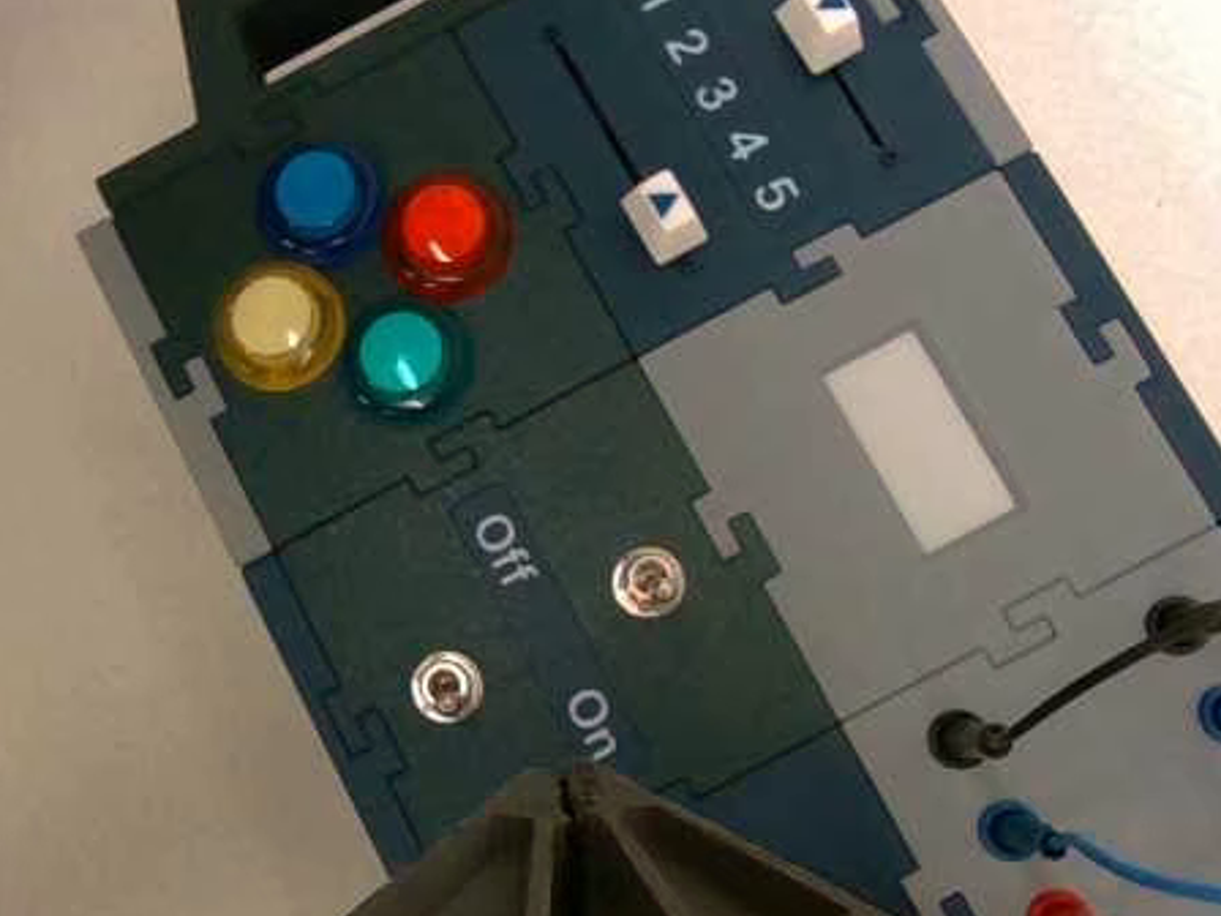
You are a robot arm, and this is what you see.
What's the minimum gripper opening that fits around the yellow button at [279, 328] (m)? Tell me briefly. It measures about 0.032 m.
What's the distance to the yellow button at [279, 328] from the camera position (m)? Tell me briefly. The depth is 0.278 m.
